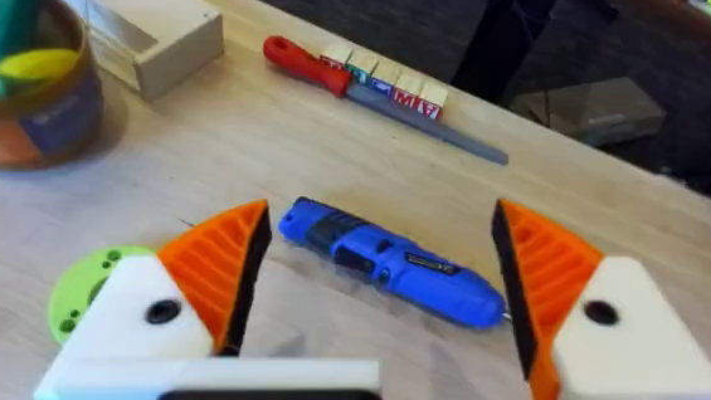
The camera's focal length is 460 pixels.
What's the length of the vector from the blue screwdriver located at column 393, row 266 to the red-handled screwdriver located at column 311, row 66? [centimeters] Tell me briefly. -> 25.7cm
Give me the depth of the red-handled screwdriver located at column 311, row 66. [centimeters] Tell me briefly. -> 51.3cm from the camera.
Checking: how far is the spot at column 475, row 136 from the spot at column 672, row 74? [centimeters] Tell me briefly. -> 234.0cm
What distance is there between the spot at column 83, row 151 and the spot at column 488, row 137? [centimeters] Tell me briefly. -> ~42.4cm
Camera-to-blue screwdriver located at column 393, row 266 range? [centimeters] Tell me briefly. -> 38.2cm from the camera.
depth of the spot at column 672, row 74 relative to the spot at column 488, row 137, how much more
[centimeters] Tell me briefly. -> Depth difference is 172.4cm.
